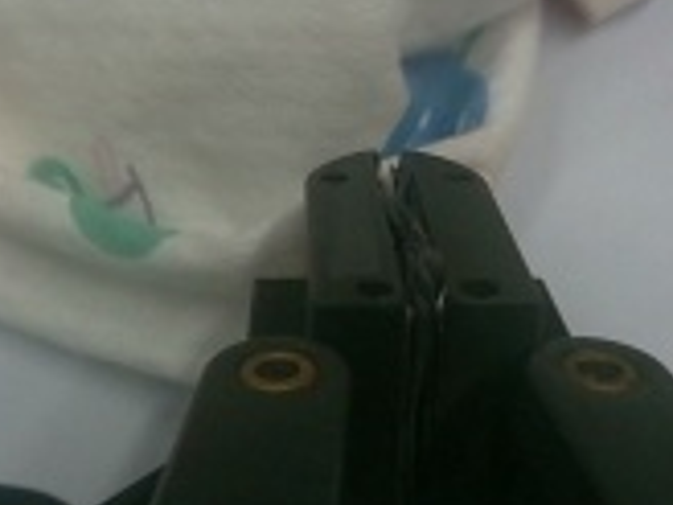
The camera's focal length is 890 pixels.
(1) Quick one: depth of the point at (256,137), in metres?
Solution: Approx. 0.099 metres
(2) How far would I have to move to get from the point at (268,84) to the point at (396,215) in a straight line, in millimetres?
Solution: Approx. 21 millimetres
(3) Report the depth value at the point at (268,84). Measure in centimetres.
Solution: Approx. 9.7 centimetres
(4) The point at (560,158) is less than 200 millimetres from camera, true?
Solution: Yes
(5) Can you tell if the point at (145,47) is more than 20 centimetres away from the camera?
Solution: No
